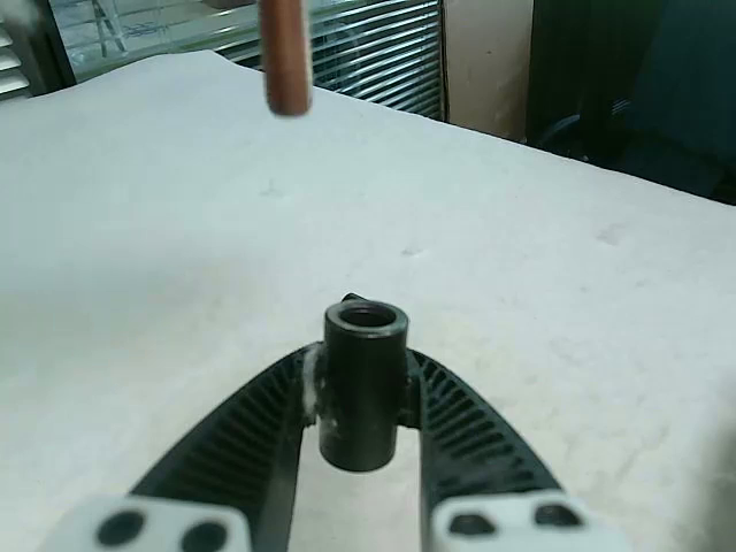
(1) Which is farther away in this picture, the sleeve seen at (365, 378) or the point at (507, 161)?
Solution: The point at (507, 161), by depth.
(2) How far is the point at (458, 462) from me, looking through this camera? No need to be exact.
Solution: 0.09 meters.
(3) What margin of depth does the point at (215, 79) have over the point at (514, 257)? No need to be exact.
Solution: 0.27 meters behind.
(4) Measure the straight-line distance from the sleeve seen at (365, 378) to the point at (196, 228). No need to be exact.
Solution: About 0.28 meters apart.
